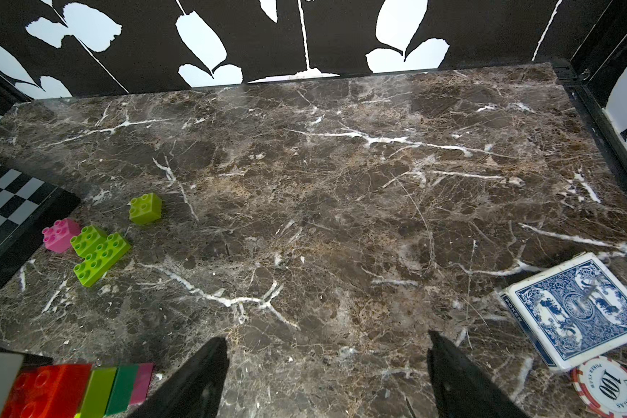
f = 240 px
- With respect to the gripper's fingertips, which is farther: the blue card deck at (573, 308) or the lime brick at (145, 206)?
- The lime brick
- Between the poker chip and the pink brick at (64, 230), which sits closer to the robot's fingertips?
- The poker chip
